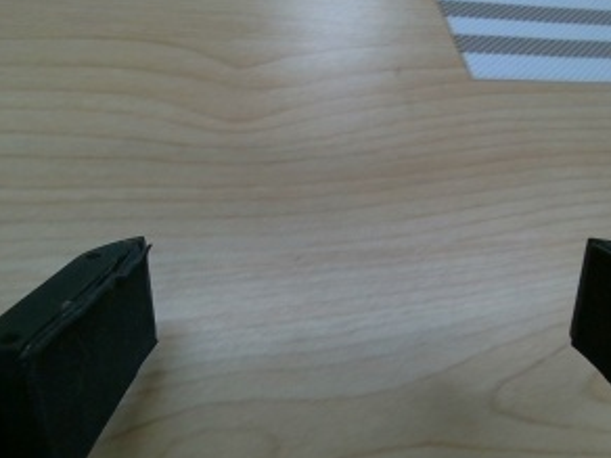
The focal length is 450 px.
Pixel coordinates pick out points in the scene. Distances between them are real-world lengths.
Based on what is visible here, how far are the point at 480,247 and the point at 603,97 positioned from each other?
0.312ft

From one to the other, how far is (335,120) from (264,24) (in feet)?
0.169

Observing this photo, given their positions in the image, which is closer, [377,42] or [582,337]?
[582,337]

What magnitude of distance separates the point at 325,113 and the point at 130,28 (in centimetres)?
7.6

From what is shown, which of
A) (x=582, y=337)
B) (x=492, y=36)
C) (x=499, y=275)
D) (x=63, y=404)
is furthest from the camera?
(x=492, y=36)

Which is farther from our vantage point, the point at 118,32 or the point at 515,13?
the point at 515,13

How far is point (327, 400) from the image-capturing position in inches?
4.34

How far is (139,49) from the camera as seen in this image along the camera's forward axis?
0.510 ft

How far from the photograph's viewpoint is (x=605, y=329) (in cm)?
8.1

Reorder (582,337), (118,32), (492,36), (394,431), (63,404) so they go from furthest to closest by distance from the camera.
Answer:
(492,36) > (118,32) > (394,431) > (582,337) > (63,404)

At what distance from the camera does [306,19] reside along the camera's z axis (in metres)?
0.177

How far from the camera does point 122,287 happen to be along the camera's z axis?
3.02 inches

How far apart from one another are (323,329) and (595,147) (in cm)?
12.3

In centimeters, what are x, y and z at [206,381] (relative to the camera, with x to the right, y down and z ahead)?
(-2.4, 3.6, 10.8)

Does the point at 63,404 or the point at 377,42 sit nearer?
the point at 63,404

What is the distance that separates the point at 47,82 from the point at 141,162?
4.3 centimetres

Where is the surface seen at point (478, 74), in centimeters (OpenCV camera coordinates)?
(6.5, -5.9, 16.9)

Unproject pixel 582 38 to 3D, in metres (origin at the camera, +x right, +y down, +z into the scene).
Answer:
(0.120, -0.083, 0.191)

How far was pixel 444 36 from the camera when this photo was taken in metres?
0.181

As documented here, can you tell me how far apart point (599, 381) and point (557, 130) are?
0.089 metres

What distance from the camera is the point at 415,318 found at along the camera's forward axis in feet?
0.406

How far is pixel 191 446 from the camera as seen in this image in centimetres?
10.1

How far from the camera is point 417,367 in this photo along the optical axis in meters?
0.117
